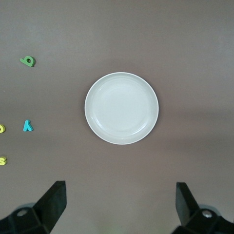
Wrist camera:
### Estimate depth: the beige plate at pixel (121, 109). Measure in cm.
Roughly 52.5 cm

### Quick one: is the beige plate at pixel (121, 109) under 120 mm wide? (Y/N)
N

